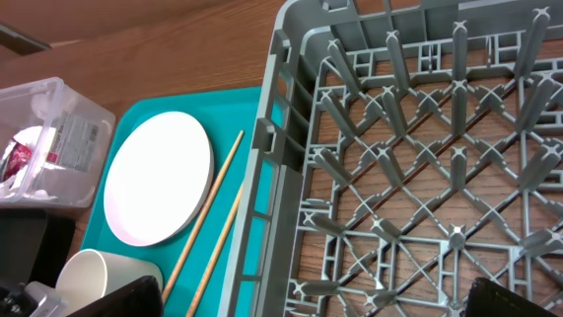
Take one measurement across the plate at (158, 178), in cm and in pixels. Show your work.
Actual size ≈ 18.7 cm
Edge pixels: (120, 239), (198, 121)
Apparent size = √((198 - 120)² + (239 - 121)²) = 141 px
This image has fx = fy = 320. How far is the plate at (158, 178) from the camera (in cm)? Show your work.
Depth = focal length · actual size / apparent size = 320 · 18.7 / 141 = 42.4 cm
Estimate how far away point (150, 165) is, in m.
0.465
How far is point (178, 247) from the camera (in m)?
0.400
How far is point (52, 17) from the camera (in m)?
0.654
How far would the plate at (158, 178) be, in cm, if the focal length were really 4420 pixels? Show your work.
Depth = focal length · actual size / apparent size = 4420 · 18.7 / 141 = 586.2 cm
